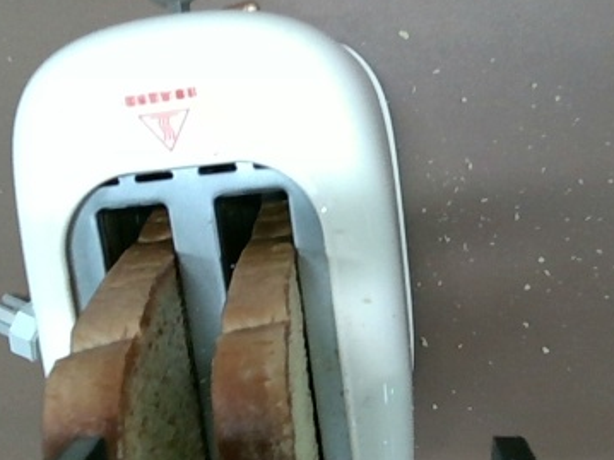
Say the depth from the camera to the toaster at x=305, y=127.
The depth of the toaster at x=305, y=127 is 21.5 cm.
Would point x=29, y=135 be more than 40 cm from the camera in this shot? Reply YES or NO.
NO
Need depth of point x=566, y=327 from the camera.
Point x=566, y=327 is at a depth of 37.9 cm.
